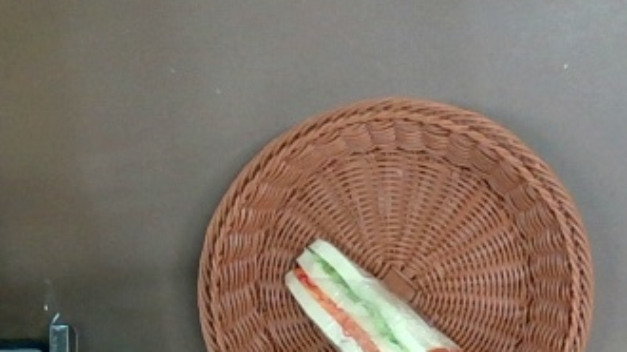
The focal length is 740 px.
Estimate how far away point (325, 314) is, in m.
0.54
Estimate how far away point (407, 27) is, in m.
0.56
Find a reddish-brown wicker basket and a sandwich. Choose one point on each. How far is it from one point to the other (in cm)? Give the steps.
Reddish-brown wicker basket: at (521, 185), depth ≈ 53.6 cm
Sandwich: at (377, 324), depth ≈ 51.4 cm
Offset in the image plane ≈ 14.5 cm
Depth offset = 53.6 − 51.4 = 2.2 cm
Straight-line distance = √(offset in the image plane² + depth offset²) = √(14.5² + 2.2²) = 14.7 cm
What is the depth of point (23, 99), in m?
0.58
